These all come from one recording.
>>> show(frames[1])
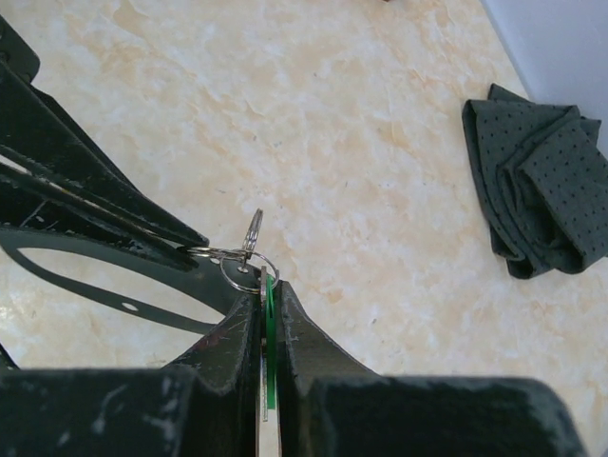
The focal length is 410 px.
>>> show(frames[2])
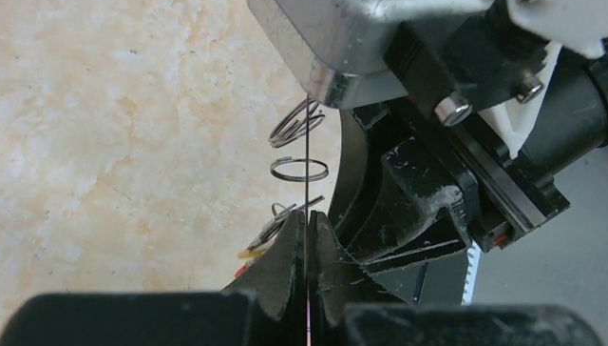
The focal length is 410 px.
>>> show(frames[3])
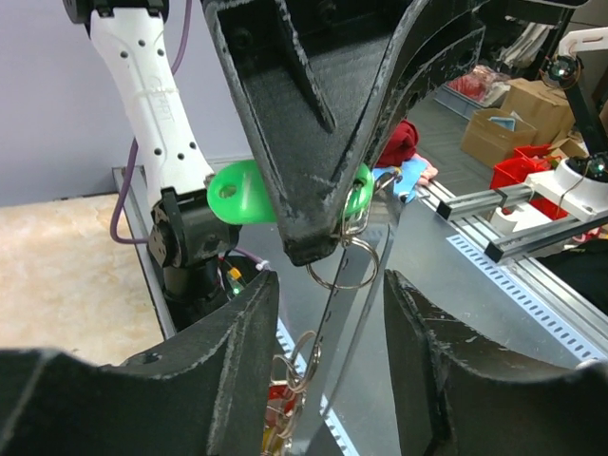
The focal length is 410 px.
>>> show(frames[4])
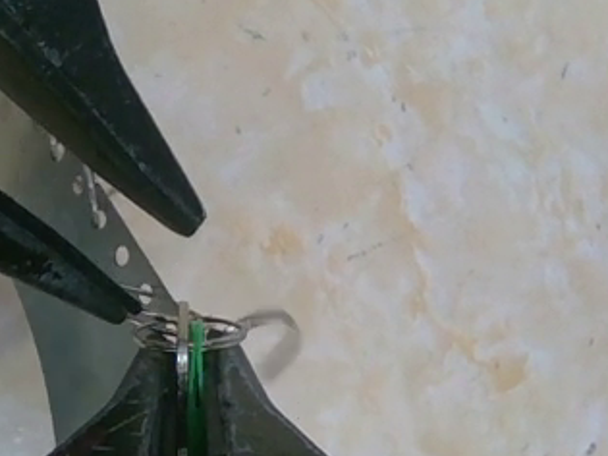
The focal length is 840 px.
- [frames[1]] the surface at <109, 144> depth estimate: 37.2 cm.
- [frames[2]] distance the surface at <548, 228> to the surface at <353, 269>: 54.6 cm.
